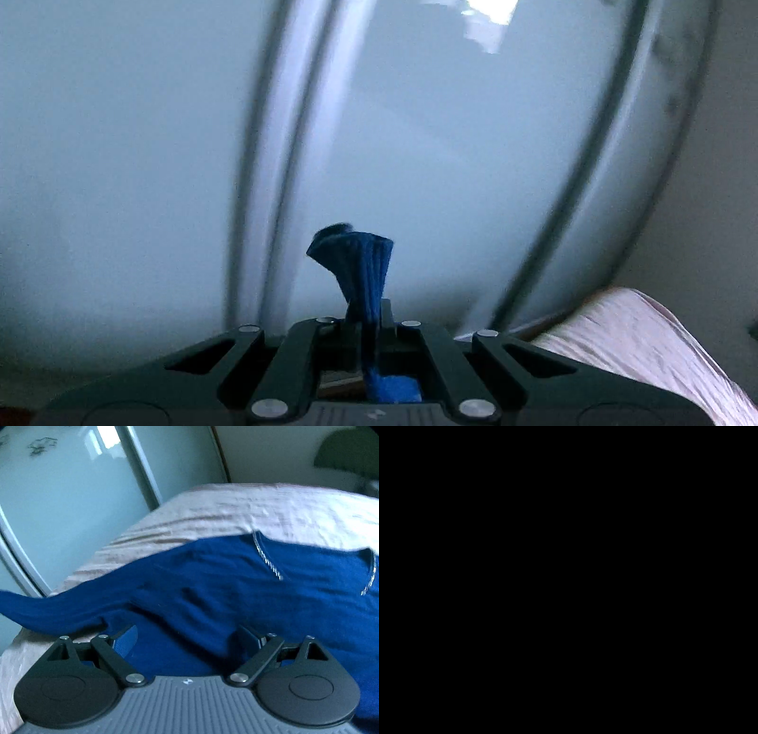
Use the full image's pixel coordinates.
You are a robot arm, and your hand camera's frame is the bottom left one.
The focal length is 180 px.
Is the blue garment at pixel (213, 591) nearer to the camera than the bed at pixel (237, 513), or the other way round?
The blue garment

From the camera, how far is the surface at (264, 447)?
918 mm

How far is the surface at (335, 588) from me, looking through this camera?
130 mm

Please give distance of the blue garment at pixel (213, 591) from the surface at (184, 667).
86 mm

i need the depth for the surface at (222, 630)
147 mm

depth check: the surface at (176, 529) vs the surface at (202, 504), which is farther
The surface at (202, 504)

